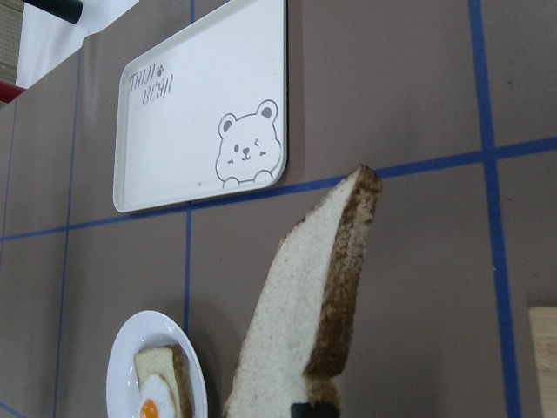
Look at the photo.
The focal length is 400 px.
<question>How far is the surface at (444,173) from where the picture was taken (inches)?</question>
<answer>13.9 inches</answer>
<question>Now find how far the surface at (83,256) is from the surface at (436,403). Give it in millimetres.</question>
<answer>672 millimetres</answer>
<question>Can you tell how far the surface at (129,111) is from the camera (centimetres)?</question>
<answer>72.0 centimetres</answer>
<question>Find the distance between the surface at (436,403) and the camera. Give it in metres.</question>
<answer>0.335 metres</answer>
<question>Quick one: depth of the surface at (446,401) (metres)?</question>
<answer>0.330 metres</answer>
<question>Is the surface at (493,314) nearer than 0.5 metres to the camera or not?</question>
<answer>yes</answer>
